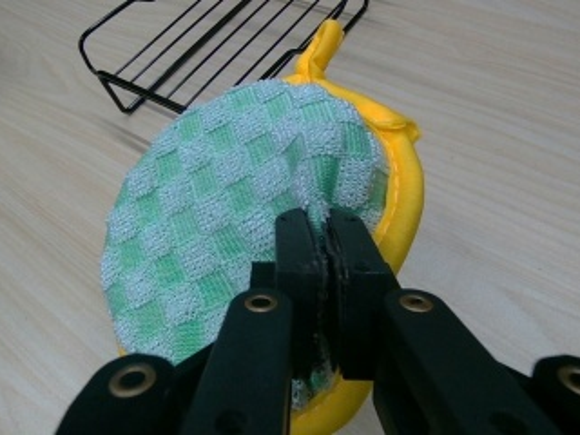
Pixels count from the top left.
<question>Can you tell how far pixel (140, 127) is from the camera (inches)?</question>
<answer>12 in</answer>
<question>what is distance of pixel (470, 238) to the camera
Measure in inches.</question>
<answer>9 in</answer>
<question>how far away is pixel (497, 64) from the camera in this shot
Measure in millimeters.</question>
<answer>290 mm</answer>
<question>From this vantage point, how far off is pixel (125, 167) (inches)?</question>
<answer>11 in</answer>
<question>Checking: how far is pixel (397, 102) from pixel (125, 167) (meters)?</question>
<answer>0.20 m</answer>
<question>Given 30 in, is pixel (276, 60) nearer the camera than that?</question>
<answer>yes</answer>
